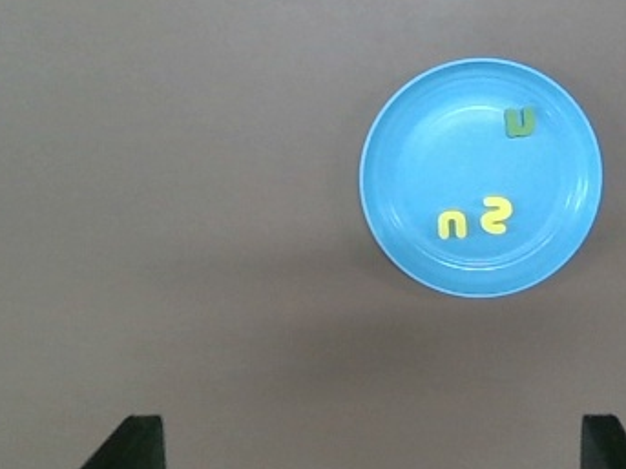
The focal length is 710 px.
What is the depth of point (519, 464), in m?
0.630
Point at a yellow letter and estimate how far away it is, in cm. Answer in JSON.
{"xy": [500, 208], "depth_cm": 59.5}
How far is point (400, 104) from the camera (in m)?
0.576
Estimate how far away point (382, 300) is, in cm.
61.2
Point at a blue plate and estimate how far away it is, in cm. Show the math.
Location: (480, 156)
Endpoints: (360, 177), (601, 177)
Span in pixels = 601 − 360 = 241 px
Real span ≈ 19.7 cm
Depth = focal length × real span / span in pixels = 710 × 19.7 / 241 = 58.0 cm
